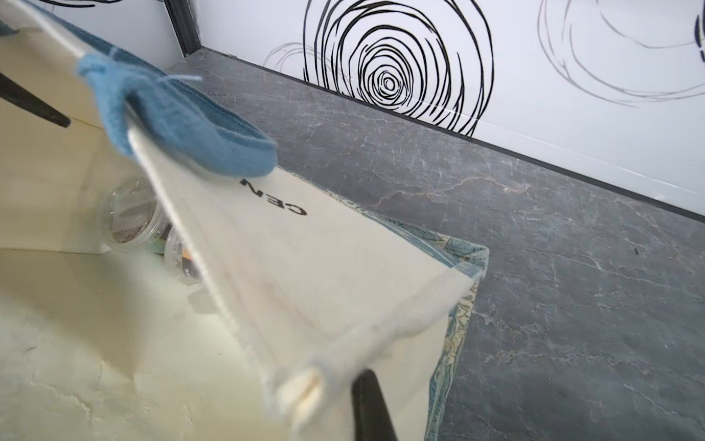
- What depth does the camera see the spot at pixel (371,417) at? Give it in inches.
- 3.1 in
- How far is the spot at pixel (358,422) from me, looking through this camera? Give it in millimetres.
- 77 mm
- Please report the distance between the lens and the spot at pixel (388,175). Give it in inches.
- 17.2 in
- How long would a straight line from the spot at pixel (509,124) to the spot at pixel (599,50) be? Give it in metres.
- 0.126 m
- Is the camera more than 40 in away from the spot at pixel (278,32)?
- no
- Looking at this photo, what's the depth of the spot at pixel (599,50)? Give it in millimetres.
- 371 mm
